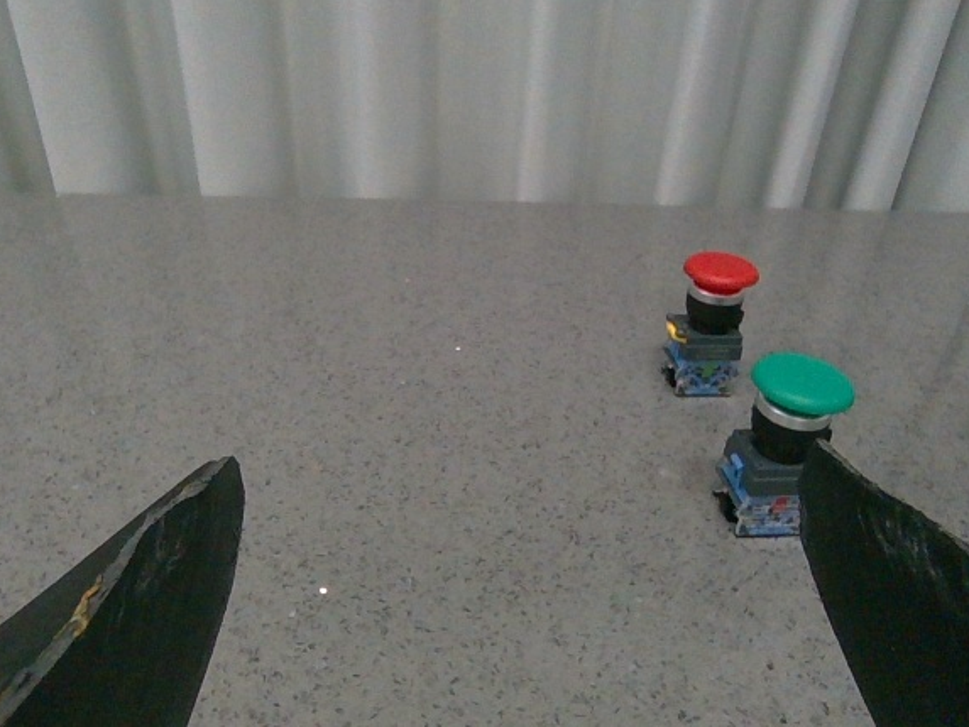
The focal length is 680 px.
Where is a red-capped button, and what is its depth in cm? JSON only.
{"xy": [716, 271], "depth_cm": 35.7}
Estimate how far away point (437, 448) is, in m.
0.34
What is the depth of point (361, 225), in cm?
62.5
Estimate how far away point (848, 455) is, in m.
0.34
